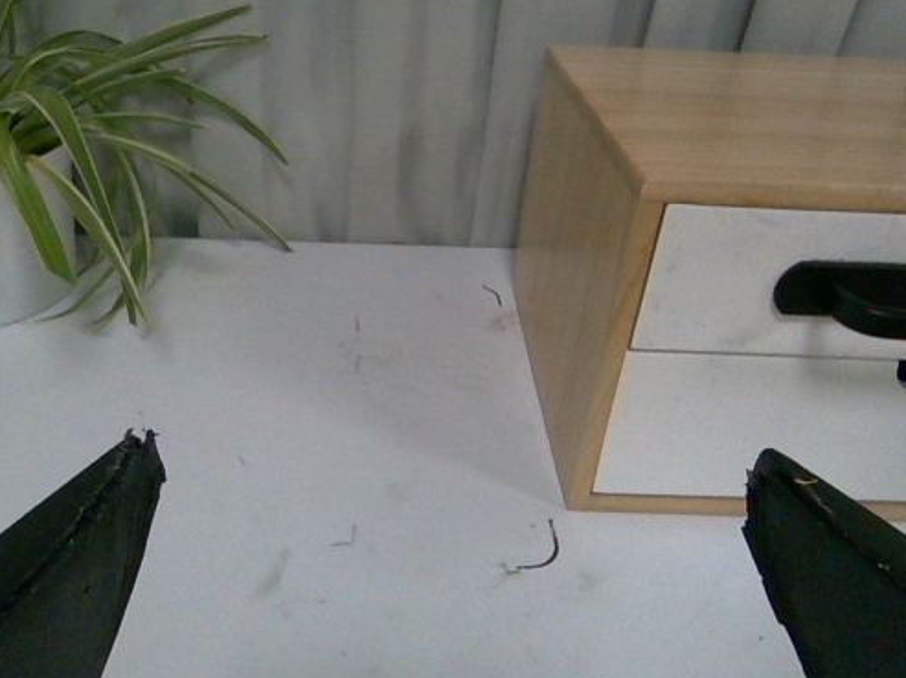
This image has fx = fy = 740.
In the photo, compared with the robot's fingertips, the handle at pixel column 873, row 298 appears higher.
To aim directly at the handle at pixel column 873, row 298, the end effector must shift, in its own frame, down.
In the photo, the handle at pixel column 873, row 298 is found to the right of the gripper.
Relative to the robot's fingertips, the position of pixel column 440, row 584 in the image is lower.
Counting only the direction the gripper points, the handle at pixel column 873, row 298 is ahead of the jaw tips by 20.4 centimetres.
